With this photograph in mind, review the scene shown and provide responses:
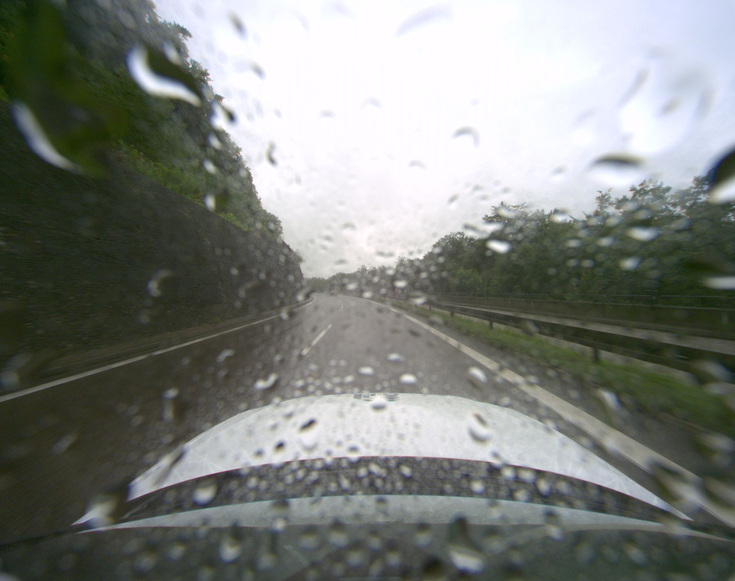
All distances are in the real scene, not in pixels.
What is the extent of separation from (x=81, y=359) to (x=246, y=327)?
6.14m

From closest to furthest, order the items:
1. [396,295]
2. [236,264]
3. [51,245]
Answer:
[51,245]
[236,264]
[396,295]

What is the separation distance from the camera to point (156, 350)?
7.46 m

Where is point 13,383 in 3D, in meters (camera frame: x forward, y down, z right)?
(4.85, 1.65, -6.34)

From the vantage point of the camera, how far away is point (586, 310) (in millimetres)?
14404

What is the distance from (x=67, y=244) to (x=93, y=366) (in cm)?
344

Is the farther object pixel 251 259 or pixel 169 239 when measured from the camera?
pixel 251 259

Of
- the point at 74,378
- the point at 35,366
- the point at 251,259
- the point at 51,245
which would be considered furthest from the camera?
the point at 251,259

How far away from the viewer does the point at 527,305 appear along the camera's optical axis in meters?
19.3

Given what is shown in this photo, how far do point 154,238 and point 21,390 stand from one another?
7324mm

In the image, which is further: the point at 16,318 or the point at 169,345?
the point at 169,345

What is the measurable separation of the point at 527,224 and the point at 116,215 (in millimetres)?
41747

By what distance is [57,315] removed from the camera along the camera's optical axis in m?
6.40

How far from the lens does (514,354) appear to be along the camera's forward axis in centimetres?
617

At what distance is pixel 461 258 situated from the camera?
5427 centimetres

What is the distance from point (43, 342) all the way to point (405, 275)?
65.1 meters

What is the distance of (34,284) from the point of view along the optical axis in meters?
6.16

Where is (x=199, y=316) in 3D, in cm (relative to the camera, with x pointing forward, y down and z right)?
(1187, 118, -746)

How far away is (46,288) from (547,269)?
26.4m

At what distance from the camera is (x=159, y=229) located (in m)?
11.0

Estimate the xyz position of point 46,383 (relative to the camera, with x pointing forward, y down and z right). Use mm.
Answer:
(4866, 1655, -5766)

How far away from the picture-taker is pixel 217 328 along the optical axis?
457 inches

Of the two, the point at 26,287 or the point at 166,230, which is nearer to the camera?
the point at 26,287
